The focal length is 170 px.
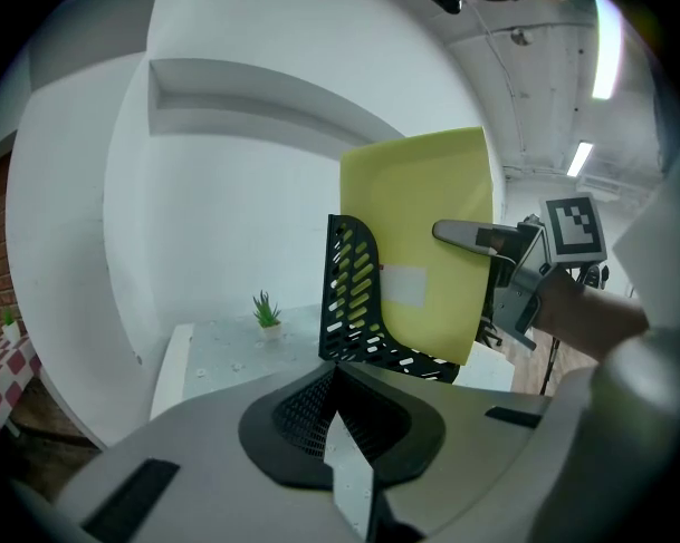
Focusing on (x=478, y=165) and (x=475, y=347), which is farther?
(x=475, y=347)

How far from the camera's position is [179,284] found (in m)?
0.393

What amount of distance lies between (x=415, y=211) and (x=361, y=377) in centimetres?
21.6

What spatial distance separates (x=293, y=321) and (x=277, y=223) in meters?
0.331

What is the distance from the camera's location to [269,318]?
1.264 ft

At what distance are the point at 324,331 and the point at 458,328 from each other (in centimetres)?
25.2

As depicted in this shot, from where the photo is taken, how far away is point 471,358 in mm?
369

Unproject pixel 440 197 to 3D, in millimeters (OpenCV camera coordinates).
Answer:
(131, -97, 193)

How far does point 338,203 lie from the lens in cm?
66.5

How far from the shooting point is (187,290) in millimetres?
410

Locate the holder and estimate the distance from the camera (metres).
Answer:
(354, 298), 0.288 metres

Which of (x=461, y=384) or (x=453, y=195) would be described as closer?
(x=453, y=195)

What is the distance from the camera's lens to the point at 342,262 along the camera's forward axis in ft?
0.973

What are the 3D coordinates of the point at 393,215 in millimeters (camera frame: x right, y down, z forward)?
(79, -83, 238)

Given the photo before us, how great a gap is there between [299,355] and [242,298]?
30.0 centimetres

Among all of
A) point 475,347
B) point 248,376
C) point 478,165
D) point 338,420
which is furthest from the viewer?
point 475,347

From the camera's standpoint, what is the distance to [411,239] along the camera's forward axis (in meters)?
0.224

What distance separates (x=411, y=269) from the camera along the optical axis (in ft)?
0.740
